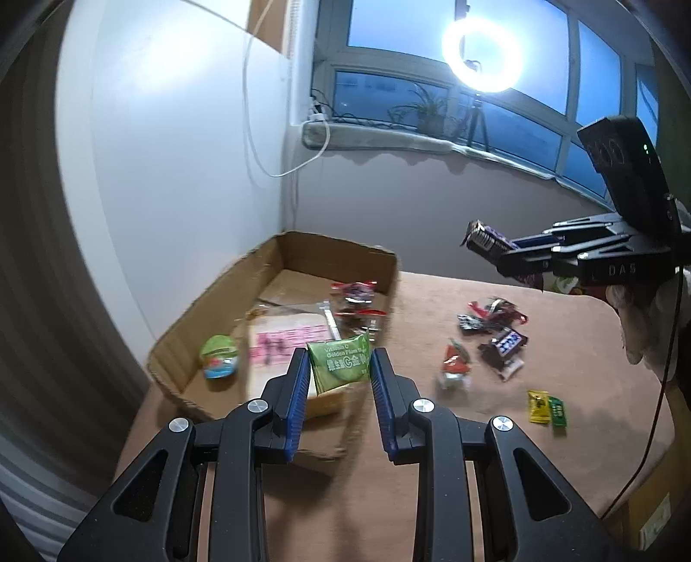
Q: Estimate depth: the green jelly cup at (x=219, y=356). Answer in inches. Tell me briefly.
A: The z-distance from the camera to the green jelly cup at (x=219, y=356) is 9.4 in.
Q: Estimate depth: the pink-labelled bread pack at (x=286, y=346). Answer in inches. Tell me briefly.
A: The z-distance from the camera to the pink-labelled bread pack at (x=286, y=346) is 9.5 in.
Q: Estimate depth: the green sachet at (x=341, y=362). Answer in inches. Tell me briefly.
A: The z-distance from the camera to the green sachet at (x=341, y=362) is 4.9 in.
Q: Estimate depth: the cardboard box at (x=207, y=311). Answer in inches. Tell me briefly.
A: The z-distance from the camera to the cardboard box at (x=207, y=311) is 10.2 in.
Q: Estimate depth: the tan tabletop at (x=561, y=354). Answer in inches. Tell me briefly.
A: The z-distance from the camera to the tan tabletop at (x=561, y=354) is 11.9 in.
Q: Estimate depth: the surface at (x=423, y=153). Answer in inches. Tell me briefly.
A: The z-distance from the camera to the surface at (x=423, y=153) is 27.3 in.
